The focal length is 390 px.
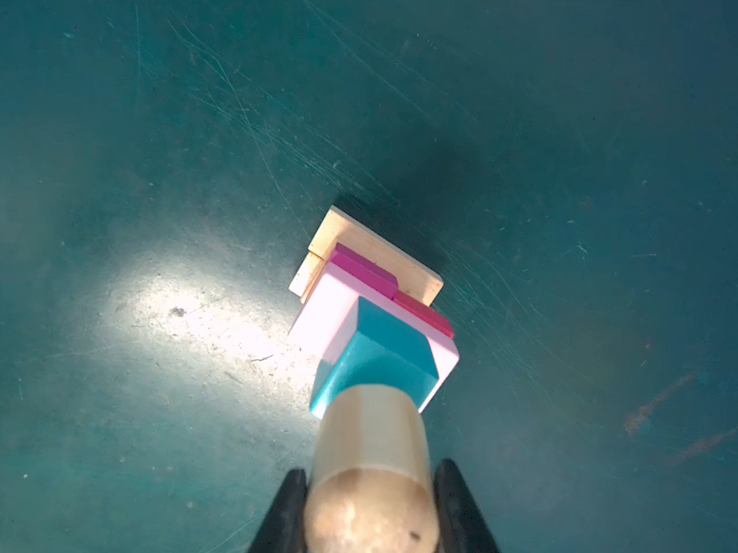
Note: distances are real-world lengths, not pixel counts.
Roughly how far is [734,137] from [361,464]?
25.9cm

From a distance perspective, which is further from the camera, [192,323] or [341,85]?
[192,323]

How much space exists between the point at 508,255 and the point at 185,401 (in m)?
0.223

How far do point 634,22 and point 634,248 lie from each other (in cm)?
11.1

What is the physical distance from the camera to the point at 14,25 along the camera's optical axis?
0.629 feet

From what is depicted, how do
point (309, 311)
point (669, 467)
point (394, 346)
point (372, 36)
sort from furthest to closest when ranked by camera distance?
point (669, 467) > point (372, 36) > point (309, 311) > point (394, 346)

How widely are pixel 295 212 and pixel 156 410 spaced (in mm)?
159

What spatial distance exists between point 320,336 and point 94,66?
0.606 feet

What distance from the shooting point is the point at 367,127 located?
0.209 m

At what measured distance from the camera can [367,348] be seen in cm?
11.6

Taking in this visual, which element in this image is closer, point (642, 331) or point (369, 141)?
point (369, 141)

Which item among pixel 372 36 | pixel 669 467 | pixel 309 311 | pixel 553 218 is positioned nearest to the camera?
pixel 309 311

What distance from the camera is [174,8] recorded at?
19.1 centimetres

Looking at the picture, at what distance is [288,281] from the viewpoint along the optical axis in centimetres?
23.3

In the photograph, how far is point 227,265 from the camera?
230 mm

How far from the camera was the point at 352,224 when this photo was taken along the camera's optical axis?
0.690ft

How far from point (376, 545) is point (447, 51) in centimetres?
20.2

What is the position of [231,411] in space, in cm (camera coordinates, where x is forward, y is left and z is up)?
(26.0, 9.2, -8.3)

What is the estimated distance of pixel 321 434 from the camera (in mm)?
97

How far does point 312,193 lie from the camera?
219 millimetres

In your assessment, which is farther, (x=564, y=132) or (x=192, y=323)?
(x=192, y=323)

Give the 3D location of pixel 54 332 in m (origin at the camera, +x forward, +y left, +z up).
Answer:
(0.242, 0.200, -0.033)

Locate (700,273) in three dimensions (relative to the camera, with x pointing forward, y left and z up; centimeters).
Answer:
(23.5, -19.3, 0.2)
